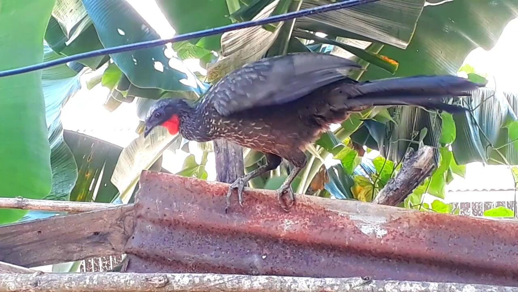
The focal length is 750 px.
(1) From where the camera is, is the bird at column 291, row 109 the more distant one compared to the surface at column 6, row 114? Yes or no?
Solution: yes
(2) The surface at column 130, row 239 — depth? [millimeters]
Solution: About 1198 millimeters.
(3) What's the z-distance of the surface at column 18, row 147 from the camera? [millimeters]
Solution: 1275 millimeters from the camera.
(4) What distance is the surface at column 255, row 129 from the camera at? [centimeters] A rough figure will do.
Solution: It's about 150 centimeters away.
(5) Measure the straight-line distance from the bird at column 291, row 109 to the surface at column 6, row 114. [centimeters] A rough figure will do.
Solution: approx 54 centimeters
